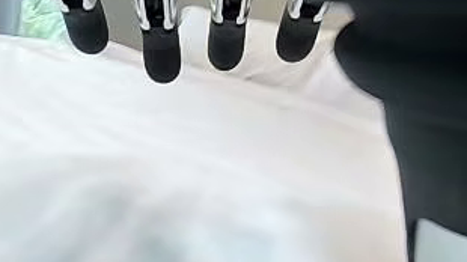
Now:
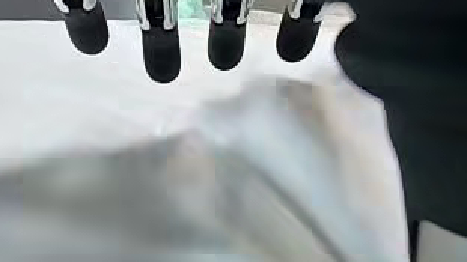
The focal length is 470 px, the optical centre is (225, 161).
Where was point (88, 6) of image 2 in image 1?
on the gripper
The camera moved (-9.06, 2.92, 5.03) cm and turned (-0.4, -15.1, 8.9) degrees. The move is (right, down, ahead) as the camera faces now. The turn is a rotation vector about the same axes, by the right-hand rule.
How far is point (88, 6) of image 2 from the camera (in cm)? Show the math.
In image 1: it moves with the camera, so can't triangulate
Depth ~ 15.3 cm
